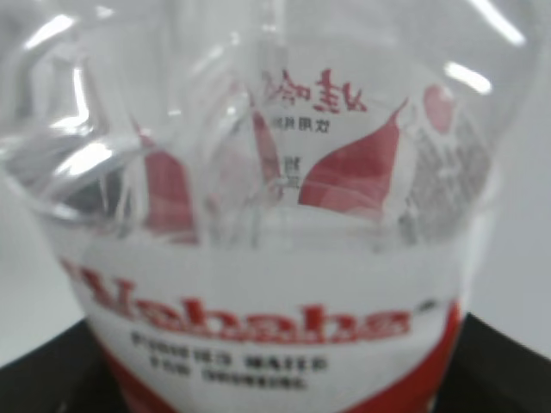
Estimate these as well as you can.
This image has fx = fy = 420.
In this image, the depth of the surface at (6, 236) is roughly 280 mm.
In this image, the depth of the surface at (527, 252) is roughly 339 mm.
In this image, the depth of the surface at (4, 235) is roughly 279 mm.
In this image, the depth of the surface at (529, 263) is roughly 337 mm.
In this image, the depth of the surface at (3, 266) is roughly 277 mm.
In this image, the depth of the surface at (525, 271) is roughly 335 mm.
